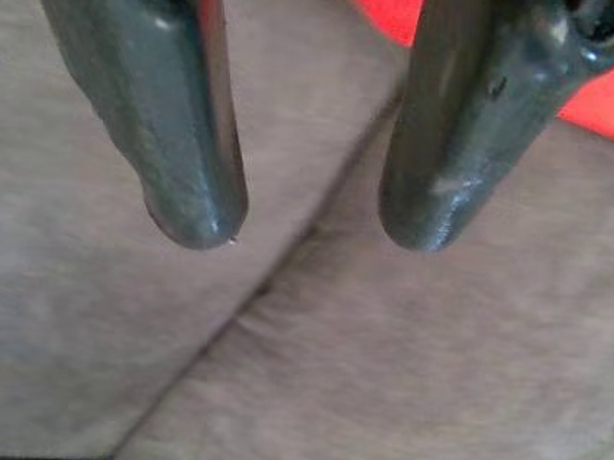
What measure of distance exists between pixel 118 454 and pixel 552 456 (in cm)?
39.4

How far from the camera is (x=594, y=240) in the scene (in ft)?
1.04

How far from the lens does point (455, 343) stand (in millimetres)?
347

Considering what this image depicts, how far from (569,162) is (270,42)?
0.18 metres

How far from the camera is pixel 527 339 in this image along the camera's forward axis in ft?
1.11

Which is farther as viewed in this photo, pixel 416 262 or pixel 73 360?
pixel 73 360

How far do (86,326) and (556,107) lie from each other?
1.319ft

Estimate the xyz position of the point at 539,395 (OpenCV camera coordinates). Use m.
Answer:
(0.148, 0.106, 0.360)

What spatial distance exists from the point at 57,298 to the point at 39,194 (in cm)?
8.6

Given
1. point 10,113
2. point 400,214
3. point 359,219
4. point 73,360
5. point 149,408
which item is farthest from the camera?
point 149,408

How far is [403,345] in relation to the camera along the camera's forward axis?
1.171 ft

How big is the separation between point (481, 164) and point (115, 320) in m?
0.38

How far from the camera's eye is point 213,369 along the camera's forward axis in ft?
1.49

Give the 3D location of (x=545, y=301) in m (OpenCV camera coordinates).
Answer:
(0.137, 0.042, 0.327)

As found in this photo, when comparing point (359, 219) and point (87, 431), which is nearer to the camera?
point (359, 219)

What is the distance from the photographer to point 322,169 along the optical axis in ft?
1.24

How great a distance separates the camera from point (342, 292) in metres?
0.37

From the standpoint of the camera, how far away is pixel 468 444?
38.4cm

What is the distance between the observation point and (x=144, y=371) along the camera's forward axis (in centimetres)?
46.5

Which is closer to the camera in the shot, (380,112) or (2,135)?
(2,135)

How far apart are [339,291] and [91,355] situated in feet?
0.67

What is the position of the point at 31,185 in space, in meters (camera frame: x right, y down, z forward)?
(-0.157, -0.025, 0.325)

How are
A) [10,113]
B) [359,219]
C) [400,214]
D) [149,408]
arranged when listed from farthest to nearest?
[149,408] → [359,219] → [10,113] → [400,214]
